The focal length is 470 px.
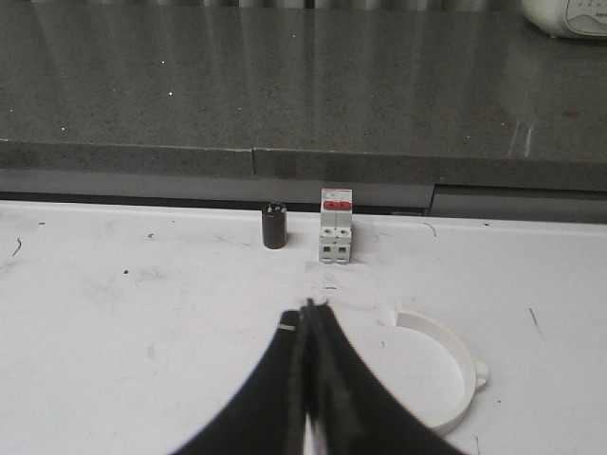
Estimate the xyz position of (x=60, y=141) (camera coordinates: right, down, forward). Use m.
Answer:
(-0.295, -0.092, 0.578)

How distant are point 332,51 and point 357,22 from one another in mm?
195

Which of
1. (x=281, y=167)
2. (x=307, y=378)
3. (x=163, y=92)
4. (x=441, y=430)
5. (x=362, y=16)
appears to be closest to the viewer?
(x=307, y=378)

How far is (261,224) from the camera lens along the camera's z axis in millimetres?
602

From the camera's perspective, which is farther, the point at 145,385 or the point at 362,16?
the point at 362,16

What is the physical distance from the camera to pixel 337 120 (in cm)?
62.0

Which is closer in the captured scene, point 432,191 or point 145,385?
point 145,385

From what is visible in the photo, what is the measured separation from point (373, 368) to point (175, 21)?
84.0 cm

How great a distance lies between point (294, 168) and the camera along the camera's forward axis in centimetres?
57.5

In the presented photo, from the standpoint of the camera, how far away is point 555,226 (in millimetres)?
595

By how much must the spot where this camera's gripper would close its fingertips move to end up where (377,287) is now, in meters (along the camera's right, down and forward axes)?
(0.082, 0.047, 0.399)

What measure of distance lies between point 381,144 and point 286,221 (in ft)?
0.507

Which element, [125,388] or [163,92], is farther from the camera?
[163,92]

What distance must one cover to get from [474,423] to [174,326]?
0.291 m

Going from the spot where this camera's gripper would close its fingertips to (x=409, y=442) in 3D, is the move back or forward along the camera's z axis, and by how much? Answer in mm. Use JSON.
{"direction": "back", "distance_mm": 54}

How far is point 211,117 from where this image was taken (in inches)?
24.79

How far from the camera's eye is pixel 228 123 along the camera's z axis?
615mm

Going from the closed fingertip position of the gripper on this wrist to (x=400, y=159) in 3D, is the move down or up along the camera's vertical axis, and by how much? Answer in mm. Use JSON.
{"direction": "up", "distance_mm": 99}

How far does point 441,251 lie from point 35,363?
443mm

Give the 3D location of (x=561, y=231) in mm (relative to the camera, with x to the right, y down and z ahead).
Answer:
(325, 19, 587)

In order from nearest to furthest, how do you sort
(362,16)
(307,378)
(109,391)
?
1. (307,378)
2. (109,391)
3. (362,16)

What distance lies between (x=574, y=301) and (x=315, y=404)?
0.501 metres

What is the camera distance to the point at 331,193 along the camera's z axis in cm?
53.6

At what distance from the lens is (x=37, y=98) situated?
67.9 centimetres

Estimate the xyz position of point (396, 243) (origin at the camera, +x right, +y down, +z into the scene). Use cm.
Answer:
(11.8, 3.3, 57.3)

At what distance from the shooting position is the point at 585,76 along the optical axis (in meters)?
0.734

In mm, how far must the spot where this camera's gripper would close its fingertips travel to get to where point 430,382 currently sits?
349
